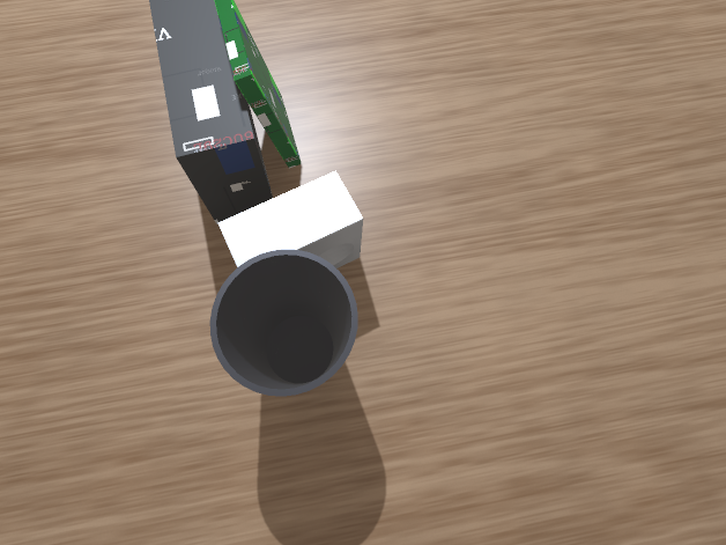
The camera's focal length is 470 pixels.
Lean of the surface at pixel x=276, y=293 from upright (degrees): 7
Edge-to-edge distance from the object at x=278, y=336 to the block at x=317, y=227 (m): 0.007
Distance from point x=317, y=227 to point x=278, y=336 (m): 0.083
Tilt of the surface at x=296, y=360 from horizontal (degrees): 0
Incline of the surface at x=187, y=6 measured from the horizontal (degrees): 0
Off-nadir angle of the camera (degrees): 19
